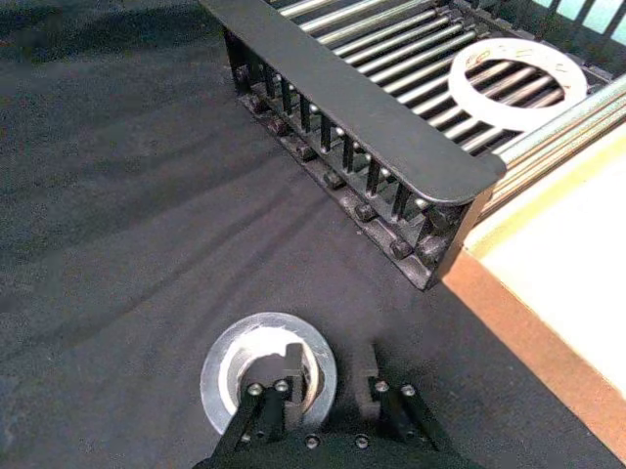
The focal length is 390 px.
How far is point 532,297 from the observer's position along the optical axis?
204 millimetres

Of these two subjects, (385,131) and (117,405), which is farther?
(117,405)

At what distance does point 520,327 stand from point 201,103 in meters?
0.28

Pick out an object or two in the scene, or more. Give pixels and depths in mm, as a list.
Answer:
- silver tape (220, 375): 178 mm

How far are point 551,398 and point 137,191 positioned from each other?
26.8 cm

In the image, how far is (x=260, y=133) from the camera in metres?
0.29

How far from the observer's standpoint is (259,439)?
0.14 meters

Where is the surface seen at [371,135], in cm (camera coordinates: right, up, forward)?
(2.3, 4.3, 15.6)

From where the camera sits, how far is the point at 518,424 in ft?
0.57

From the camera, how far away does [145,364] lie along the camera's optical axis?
0.20m

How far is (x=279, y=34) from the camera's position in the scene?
8.03 inches

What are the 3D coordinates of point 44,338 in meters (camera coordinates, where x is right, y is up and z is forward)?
(-0.146, -0.053, 0.205)

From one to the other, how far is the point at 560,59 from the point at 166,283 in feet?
1.04

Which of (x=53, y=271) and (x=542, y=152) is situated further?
(x=53, y=271)

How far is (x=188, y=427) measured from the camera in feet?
0.58

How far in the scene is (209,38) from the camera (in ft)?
1.20

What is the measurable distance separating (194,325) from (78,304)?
70mm
